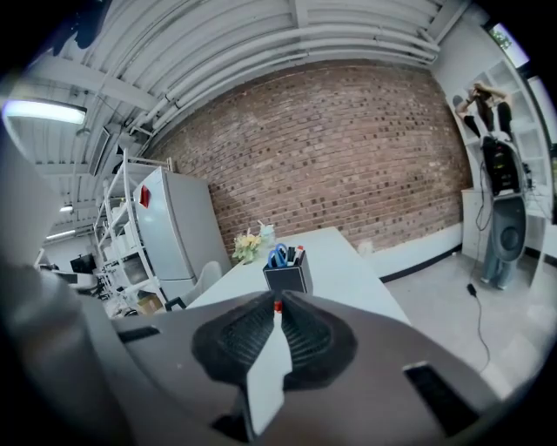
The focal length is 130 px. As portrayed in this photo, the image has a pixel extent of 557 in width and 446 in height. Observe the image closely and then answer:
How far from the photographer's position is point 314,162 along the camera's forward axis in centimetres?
109.9

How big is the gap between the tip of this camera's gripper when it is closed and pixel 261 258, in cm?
65.3

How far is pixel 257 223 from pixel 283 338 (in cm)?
112.8

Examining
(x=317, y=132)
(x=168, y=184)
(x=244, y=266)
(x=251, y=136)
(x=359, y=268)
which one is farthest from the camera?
(x=251, y=136)

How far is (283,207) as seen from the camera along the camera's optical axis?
1.22 m

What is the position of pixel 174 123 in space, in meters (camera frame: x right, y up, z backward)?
(-1.497, 1.436, -1.289)

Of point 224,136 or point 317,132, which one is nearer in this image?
point 317,132

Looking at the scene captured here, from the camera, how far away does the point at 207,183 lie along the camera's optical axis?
49.86 inches

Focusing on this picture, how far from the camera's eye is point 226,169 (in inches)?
49.46

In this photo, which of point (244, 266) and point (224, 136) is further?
point (224, 136)

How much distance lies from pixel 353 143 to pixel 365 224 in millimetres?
760

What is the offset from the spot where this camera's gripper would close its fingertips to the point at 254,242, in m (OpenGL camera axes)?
(-0.125, -0.044, -0.571)

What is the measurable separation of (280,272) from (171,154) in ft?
6.97

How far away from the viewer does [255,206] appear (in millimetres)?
1264

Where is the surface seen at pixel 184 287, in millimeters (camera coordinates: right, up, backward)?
(-745, -497, -832)

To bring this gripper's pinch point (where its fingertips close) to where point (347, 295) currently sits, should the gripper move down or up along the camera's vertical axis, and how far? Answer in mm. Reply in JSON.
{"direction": "down", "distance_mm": 119}

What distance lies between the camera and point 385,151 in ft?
3.12

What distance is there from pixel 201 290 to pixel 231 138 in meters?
1.40

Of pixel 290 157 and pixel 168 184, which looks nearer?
pixel 168 184

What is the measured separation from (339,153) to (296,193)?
21.54 inches

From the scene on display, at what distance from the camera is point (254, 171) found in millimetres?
1208

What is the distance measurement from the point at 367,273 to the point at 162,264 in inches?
52.45

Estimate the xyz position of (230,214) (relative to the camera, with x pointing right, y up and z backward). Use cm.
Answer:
(-52.0, 9.8, -132.9)

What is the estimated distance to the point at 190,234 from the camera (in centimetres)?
91.4

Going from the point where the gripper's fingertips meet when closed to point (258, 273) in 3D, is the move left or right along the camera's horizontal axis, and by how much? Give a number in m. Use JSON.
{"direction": "left", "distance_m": 0.083}

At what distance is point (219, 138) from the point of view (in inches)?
47.82

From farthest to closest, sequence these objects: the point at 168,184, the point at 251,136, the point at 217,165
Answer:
the point at 217,165 > the point at 251,136 > the point at 168,184
